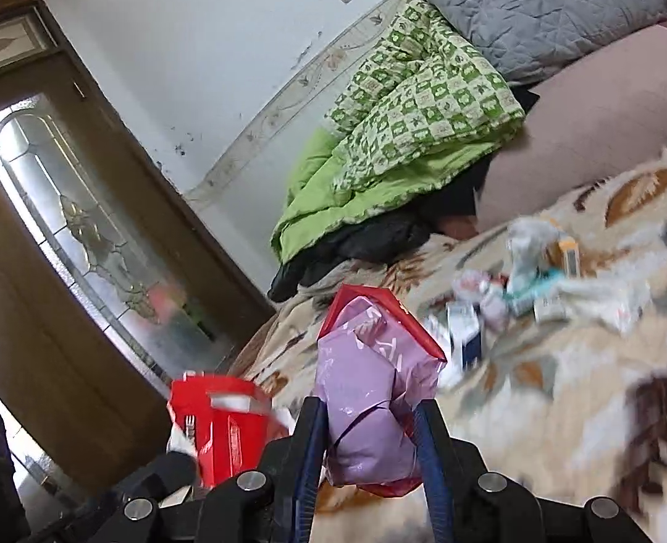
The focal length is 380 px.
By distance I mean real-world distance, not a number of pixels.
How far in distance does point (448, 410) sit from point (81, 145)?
1.548m

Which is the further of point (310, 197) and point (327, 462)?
point (310, 197)

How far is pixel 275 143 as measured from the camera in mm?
1238

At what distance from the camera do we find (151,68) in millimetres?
1277

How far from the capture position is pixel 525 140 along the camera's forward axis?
25.01 inches

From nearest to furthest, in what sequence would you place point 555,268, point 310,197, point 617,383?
point 617,383 < point 555,268 < point 310,197

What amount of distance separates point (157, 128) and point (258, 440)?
160.5 centimetres

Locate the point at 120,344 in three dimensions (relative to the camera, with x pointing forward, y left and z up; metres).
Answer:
(1.082, 0.698, -0.216)

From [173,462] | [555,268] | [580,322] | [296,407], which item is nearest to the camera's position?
[173,462]

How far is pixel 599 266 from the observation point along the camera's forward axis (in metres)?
0.376

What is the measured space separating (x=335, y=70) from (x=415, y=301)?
29.81 inches

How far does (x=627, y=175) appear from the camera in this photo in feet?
1.614

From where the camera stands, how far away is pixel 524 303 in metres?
0.398

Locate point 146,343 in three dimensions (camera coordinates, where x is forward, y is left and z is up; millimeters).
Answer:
(1146, 630, -224)

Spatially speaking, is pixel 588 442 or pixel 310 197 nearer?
pixel 588 442

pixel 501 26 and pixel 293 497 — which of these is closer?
pixel 293 497

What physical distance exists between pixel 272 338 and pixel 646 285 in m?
0.820

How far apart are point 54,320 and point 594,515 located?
4.233ft

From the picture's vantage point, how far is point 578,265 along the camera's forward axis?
40.7 cm

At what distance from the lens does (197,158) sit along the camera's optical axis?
142.2 cm

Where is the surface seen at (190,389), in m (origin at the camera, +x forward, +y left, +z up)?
(0.182, 0.076, -0.060)

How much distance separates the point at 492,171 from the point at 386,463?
0.699 meters

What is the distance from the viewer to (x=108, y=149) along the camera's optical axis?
4.208 ft
